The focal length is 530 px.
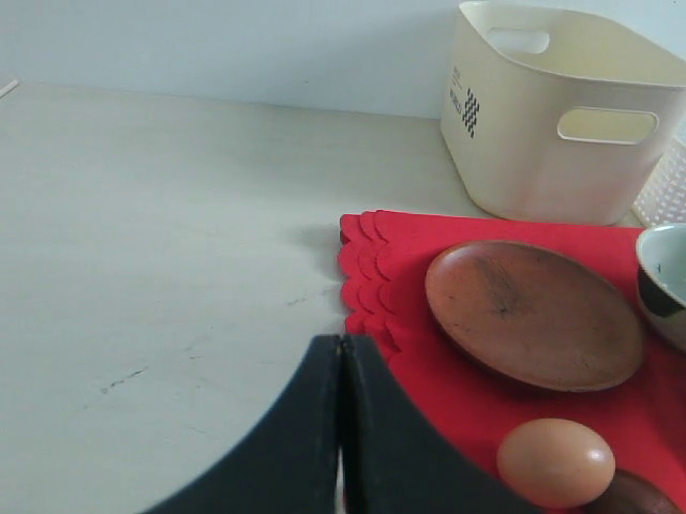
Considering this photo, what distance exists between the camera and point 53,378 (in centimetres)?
31.1

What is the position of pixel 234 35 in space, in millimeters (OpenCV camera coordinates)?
(-122, -226, 607)

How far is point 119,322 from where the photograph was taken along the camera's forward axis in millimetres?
348

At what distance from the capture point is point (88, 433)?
0.936 ft

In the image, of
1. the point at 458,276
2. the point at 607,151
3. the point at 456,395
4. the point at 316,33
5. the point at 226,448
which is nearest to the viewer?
the point at 226,448

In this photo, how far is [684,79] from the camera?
1.489 ft

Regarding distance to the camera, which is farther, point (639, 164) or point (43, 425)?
point (639, 164)

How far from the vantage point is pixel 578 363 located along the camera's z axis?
34.0cm

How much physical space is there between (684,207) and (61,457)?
19.78 inches

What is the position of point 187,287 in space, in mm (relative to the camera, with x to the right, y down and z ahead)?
(-111, 39, 380)

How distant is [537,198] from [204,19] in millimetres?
409

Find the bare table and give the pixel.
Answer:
(162,269)

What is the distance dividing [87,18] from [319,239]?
15.61 inches

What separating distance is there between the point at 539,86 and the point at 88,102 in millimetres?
490

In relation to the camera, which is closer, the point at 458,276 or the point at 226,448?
the point at 226,448

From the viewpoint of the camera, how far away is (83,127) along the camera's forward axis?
56.1cm

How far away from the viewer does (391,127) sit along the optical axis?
63.1 centimetres

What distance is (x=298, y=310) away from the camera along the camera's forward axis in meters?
0.371
